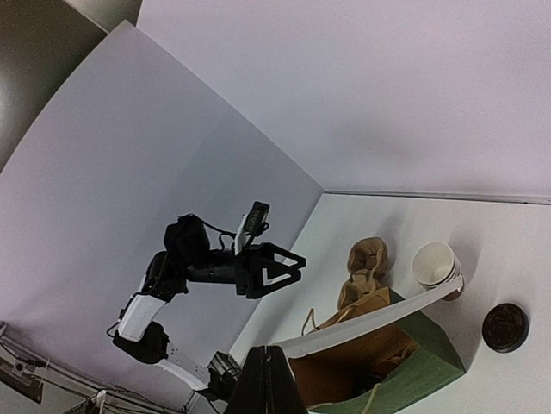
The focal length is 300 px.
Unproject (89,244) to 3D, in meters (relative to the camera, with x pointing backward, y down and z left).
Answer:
(-0.768, 0.110, 0.534)

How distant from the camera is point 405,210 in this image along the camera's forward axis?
78.4cm

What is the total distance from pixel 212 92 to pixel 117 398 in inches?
43.32

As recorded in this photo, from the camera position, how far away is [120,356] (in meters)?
0.813

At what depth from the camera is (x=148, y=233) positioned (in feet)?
2.818

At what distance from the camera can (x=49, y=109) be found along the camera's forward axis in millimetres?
679

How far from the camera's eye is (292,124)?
2.895 feet

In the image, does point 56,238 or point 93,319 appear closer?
point 56,238

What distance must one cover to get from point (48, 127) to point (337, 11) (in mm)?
817

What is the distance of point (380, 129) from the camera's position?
0.668m

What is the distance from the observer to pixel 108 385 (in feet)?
2.553

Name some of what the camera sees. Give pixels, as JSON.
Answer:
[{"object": "stick", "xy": [379, 317]}]

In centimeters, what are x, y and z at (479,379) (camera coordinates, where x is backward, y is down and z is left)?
(-38.7, 31.6, -39.0)

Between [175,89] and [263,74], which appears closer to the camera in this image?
[263,74]

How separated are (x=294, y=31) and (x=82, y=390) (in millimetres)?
1233

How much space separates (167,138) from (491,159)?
0.884m

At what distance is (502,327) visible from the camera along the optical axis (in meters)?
0.384

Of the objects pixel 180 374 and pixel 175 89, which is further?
pixel 175 89
